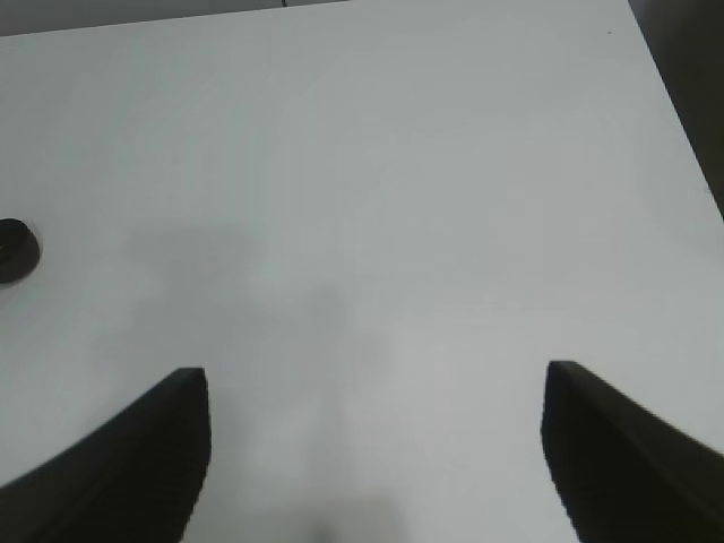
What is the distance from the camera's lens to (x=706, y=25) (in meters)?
0.68

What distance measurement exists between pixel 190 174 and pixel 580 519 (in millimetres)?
458

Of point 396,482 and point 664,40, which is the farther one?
point 664,40

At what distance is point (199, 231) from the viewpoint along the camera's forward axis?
1.483ft

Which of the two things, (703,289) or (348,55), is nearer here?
(703,289)

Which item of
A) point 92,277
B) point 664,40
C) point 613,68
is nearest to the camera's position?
point 92,277

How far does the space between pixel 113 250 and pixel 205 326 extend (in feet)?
0.35

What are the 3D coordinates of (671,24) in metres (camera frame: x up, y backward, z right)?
(0.279, -0.700, 0.379)

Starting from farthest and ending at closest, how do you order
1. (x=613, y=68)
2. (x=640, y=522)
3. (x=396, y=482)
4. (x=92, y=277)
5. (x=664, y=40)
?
(x=664, y=40)
(x=613, y=68)
(x=92, y=277)
(x=396, y=482)
(x=640, y=522)

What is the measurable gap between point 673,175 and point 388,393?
0.29 m

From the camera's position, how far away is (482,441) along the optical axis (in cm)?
35.2

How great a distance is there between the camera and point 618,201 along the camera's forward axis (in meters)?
0.45

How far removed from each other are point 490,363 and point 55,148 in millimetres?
418

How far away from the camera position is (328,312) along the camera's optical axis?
40.6 centimetres

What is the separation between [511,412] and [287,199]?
0.38 meters

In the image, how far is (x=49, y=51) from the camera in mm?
592

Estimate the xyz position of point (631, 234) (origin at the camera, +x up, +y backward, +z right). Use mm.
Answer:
(13, -429, 203)

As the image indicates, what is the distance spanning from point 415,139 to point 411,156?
2.0 cm

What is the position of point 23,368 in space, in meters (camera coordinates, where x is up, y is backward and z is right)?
(-0.080, -0.395, -0.234)

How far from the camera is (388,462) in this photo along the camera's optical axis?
348mm

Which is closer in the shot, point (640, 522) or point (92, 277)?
point (640, 522)

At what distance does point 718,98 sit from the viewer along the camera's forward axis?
691mm

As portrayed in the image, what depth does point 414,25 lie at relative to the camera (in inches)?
22.96
